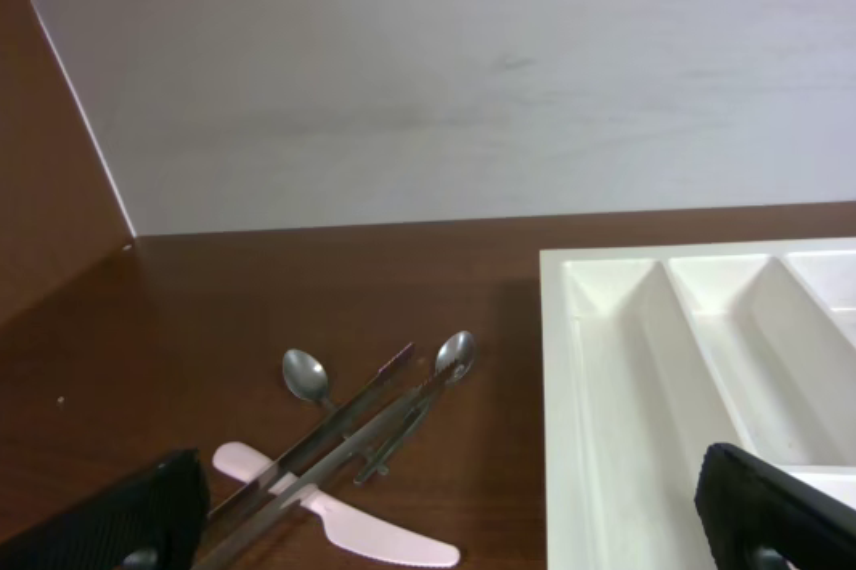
In the left-right direction, the white plastic utensil at (360, 532) is displaced from the claw by 5.0cm to the left.
The forward offset of the white plastic utensil at (360, 532) from the gripper's fingertips along the tool axis is 11.8cm.
